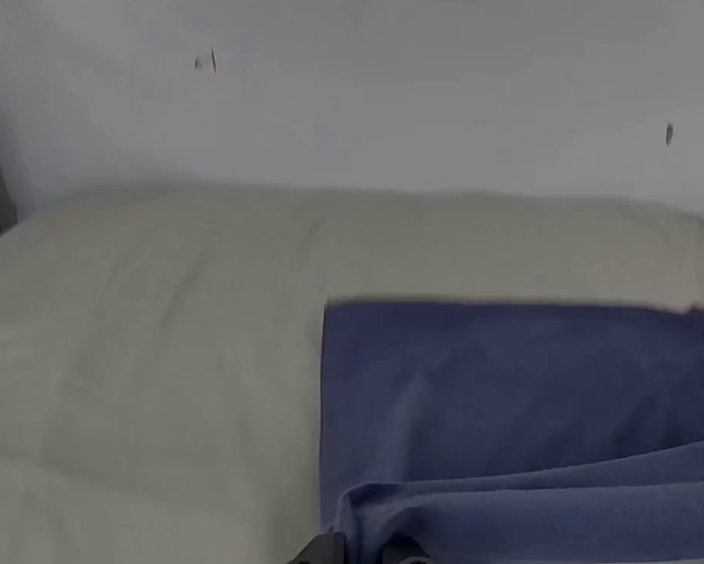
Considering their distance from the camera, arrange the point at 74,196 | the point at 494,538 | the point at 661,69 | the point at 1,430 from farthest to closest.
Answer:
the point at 74,196 → the point at 661,69 → the point at 1,430 → the point at 494,538

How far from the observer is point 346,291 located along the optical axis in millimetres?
504

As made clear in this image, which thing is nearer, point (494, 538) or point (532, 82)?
point (494, 538)

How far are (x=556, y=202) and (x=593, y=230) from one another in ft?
0.432

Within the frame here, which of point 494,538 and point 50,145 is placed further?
point 50,145

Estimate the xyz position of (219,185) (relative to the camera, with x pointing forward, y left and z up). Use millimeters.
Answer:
(914, 286, 214)

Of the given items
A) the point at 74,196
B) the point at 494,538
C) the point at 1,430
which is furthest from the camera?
the point at 74,196

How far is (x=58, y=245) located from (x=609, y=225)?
38.05 inches

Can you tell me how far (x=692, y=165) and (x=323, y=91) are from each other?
2.771 ft

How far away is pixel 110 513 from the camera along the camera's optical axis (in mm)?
249

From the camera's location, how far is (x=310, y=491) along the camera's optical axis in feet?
0.901

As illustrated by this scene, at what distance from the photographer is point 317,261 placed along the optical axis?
567 millimetres

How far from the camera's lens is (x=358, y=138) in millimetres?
859

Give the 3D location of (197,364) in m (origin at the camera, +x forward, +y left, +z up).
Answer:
(0.389, 0.146, -0.074)

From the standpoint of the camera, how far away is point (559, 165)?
0.852 m

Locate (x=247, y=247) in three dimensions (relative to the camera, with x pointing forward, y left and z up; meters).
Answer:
(0.605, 0.146, 0.051)

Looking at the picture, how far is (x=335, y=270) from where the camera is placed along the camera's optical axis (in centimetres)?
54.6

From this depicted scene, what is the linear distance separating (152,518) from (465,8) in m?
0.892

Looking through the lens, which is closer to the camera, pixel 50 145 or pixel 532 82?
pixel 532 82

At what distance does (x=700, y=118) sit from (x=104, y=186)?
4.522 feet

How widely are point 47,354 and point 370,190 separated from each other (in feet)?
2.206

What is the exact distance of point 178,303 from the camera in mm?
478

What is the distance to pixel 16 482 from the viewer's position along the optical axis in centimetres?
25.9
